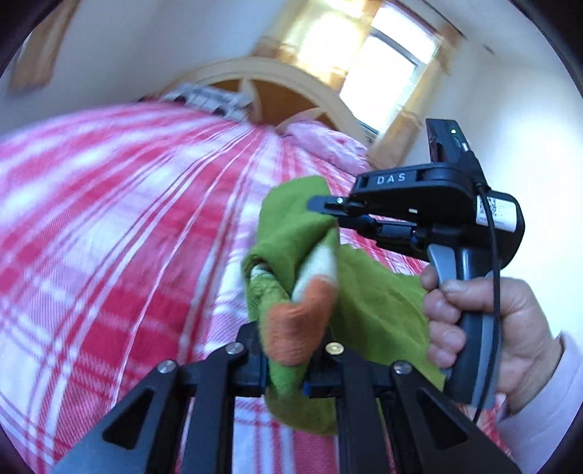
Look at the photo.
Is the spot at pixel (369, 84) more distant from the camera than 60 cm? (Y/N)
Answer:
Y.
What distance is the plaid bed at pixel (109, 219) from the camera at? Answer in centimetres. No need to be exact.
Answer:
About 18 cm.
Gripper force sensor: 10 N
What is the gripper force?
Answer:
10 N
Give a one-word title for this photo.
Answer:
Bedroom
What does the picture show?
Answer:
A hand-held black gripper is lifting a piece of green fabric above a bed with a pink, red and white striped cover.
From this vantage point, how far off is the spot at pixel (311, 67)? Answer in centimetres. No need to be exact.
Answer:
About 105 cm.
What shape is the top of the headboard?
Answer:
The top of the headboard is a rounded arch.
